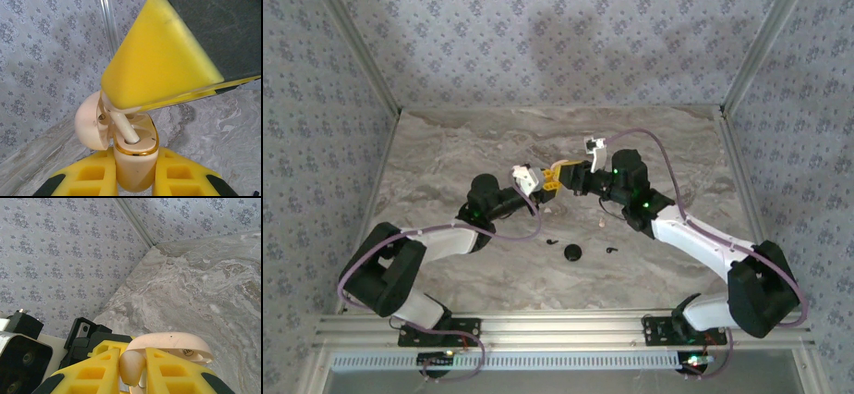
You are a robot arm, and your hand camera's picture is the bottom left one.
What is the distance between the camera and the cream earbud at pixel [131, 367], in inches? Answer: 3.3
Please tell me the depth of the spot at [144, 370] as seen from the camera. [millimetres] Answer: 91
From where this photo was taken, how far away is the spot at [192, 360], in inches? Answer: 3.4
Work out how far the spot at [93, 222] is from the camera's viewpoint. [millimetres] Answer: 660
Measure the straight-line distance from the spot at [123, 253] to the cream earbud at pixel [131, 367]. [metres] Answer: 0.718
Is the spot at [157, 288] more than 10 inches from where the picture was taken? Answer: yes
